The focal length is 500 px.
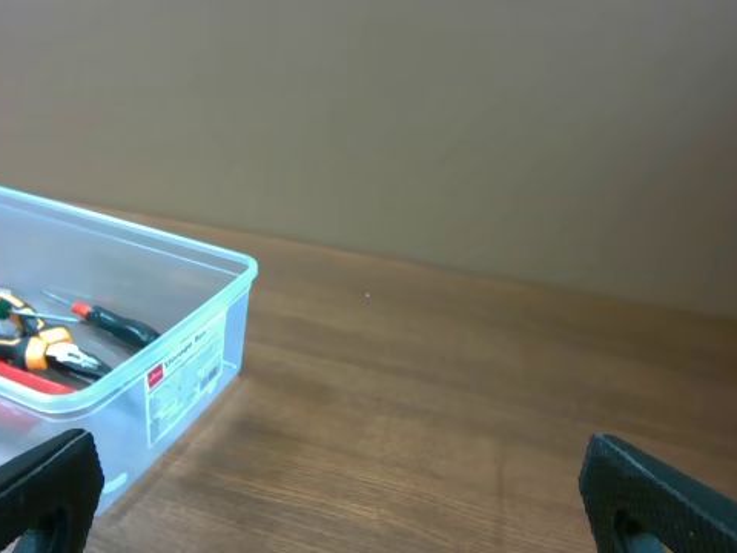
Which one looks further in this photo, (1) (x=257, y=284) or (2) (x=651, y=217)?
(2) (x=651, y=217)

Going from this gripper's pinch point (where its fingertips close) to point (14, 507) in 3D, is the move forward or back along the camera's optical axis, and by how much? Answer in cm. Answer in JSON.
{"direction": "back", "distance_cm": 2.6}

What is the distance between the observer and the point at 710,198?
1.840 ft

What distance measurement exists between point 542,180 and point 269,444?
0.422 m

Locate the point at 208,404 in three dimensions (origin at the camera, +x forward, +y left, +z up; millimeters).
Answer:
(363, 119, -95)

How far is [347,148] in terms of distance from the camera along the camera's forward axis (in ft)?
1.952

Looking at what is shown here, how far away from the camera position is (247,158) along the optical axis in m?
0.620

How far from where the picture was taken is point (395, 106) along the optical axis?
565mm

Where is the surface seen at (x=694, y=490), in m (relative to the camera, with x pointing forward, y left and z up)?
(0.072, -0.046, -0.030)

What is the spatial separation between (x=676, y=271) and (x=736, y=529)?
62.5cm

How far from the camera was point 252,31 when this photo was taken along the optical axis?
21.69 inches

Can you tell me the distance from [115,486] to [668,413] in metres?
0.433

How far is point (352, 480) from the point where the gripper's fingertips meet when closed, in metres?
0.254

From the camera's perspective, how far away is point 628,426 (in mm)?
416

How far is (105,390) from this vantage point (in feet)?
0.767

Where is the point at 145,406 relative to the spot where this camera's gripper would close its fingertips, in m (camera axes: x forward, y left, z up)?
(0.179, 0.121, -0.039)

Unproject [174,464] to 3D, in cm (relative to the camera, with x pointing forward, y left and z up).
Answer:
(31.7, 12.7, -12.3)

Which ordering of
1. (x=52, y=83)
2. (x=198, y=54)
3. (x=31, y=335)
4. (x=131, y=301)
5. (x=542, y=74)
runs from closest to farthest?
1. (x=31, y=335)
2. (x=131, y=301)
3. (x=542, y=74)
4. (x=198, y=54)
5. (x=52, y=83)

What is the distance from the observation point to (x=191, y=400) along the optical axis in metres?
0.328

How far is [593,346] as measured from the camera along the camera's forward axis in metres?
0.520

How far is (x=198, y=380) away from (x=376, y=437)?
0.439 feet

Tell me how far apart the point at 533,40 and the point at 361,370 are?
377 millimetres

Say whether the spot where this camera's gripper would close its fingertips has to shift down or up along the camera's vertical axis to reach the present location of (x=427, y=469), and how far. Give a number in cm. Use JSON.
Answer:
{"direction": "down", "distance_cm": 9.8}

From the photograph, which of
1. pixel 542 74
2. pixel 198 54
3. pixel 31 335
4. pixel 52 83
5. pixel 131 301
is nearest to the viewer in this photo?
pixel 31 335

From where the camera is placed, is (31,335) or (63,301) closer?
(31,335)

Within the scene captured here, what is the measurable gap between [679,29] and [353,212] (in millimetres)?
383

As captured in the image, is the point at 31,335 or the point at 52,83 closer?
the point at 31,335
